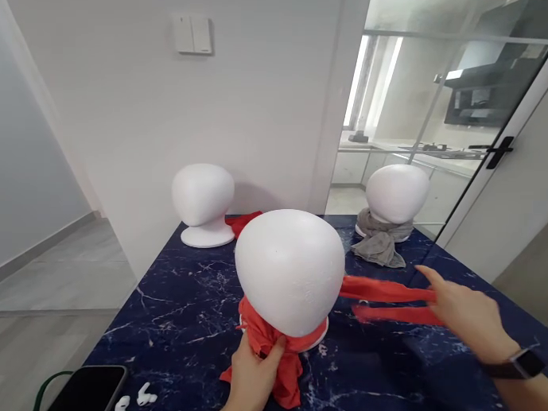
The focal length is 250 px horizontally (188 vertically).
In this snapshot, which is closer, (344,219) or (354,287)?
(354,287)

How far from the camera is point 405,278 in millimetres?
582

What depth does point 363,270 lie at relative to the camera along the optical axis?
60.9cm

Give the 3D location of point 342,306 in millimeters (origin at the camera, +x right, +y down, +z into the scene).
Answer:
(139, 273, 479)

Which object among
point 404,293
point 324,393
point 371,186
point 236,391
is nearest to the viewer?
point 236,391

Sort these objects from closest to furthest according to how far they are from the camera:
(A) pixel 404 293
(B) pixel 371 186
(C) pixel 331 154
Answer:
1. (A) pixel 404 293
2. (B) pixel 371 186
3. (C) pixel 331 154

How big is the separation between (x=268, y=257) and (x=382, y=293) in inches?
9.72

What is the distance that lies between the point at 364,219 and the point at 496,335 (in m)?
0.486

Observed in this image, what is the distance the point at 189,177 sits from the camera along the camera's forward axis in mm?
596

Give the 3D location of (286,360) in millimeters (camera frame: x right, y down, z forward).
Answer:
(18, 299, 333)

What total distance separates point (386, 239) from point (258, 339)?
0.498 m

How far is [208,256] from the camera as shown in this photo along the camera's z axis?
643mm

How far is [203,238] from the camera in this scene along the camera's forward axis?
27.16 inches

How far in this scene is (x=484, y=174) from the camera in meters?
1.179

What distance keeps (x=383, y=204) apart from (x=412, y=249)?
198 mm

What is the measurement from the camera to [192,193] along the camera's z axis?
59.3cm

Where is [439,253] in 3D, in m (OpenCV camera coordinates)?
(0.469, 0.185, 0.693)

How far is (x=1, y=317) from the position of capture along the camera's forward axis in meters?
1.227

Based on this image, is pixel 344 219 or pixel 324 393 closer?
pixel 324 393

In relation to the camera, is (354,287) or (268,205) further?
(268,205)

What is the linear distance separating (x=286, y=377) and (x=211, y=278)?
1.000 feet

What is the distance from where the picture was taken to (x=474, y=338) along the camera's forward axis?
0.287 m

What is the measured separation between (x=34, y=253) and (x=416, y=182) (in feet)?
8.798
